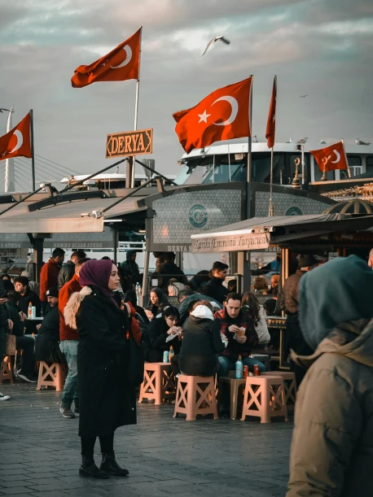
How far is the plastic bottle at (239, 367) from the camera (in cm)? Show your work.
Endpoints: (239, 355), (238, 379)
Physical size ≈ 28.7 cm
Apparent size = √((239 − 238)² + (379 − 355)²) = 24 px
Focal length ≈ 1030 px
Distance from the camera = focal length × physical size ÷ apparent size = 1030 × 28.7 ÷ 24 = 1231.7 cm
